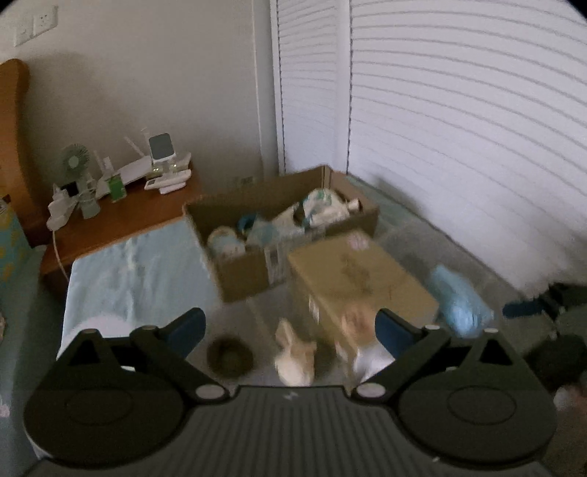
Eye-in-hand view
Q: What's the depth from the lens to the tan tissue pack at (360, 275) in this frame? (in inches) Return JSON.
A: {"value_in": 9.7}
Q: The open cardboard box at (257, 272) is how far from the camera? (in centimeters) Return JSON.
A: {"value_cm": 29.4}
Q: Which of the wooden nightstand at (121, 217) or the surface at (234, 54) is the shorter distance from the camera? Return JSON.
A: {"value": "wooden nightstand at (121, 217)"}
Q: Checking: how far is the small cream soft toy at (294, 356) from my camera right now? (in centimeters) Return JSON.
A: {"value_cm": 21.4}
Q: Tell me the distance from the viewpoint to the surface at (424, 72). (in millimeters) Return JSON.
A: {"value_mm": 317}
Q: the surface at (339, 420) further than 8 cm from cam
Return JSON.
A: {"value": false}
